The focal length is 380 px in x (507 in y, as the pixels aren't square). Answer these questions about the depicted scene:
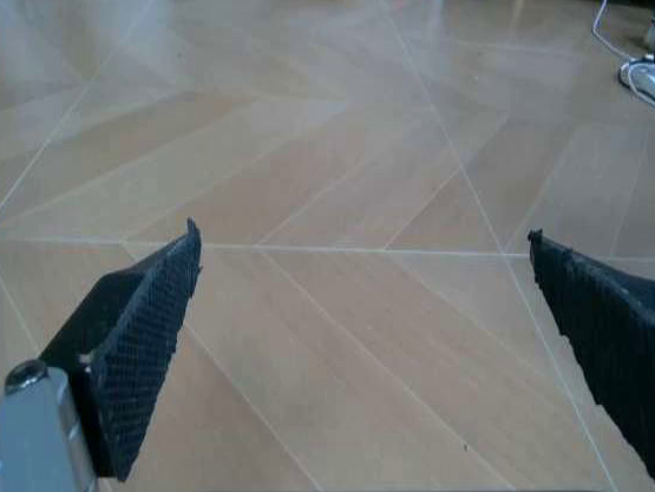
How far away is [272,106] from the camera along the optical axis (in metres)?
0.849

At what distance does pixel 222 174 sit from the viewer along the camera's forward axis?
0.681m

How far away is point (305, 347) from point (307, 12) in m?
1.037

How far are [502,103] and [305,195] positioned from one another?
0.622 meters

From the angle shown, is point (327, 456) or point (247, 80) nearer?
point (327, 456)

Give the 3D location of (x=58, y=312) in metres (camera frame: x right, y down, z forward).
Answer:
(-0.339, 0.062, 0.474)

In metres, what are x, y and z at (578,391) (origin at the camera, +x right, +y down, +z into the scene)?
(0.321, 0.139, 0.488)

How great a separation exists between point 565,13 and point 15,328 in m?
1.956

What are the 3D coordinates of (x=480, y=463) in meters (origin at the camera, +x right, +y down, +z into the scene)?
(0.168, 0.178, 0.419)

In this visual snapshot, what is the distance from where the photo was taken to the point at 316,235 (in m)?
0.611

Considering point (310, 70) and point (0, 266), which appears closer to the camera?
point (0, 266)

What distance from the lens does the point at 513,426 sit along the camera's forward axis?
44.9 cm

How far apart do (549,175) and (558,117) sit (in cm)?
25.4

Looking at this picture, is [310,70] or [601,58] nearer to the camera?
[310,70]

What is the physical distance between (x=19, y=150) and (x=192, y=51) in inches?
18.05

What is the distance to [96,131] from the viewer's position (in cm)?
72.3

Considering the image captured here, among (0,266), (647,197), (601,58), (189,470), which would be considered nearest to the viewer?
(189,470)

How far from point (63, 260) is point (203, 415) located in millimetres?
287

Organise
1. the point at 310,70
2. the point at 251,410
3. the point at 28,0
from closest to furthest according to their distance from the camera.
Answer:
the point at 251,410 < the point at 310,70 < the point at 28,0

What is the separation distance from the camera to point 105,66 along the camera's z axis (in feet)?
2.921

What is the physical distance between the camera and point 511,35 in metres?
1.329

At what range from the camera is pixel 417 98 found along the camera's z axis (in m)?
0.951

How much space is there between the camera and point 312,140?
77.8 cm
